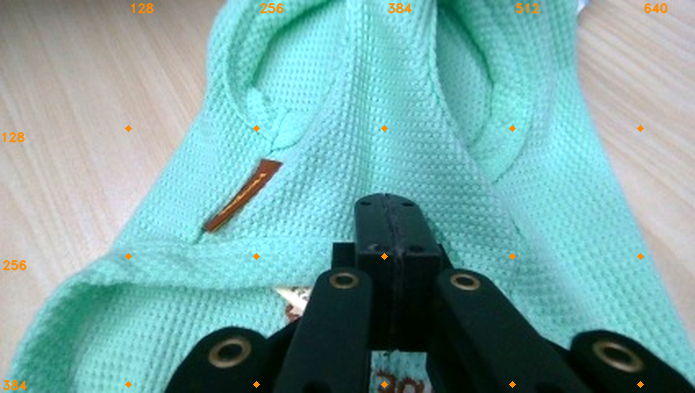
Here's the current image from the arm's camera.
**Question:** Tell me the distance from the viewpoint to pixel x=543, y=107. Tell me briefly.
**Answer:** I'd say 5.3 inches.

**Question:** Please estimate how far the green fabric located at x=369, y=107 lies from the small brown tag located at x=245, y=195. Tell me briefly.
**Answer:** Looks like 1.8 inches.

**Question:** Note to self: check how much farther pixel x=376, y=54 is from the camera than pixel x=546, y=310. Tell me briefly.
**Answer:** By about 1.7 inches.

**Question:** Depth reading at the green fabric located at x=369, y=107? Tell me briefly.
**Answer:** The camera is 4.3 inches from the green fabric located at x=369, y=107.

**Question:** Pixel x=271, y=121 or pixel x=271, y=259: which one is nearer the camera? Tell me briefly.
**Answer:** Pixel x=271, y=259, by the look of it.

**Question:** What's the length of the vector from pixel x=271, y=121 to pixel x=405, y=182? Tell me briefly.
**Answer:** Just about 2.6 inches.

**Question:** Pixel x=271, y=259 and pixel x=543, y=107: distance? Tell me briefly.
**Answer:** ~4.5 inches

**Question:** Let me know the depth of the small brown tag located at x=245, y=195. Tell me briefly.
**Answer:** It's about 4.1 inches away.

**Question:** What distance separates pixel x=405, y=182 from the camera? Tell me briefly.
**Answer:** 3.8 inches or so.

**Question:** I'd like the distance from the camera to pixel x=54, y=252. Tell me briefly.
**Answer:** The camera is 4.9 inches from pixel x=54, y=252.

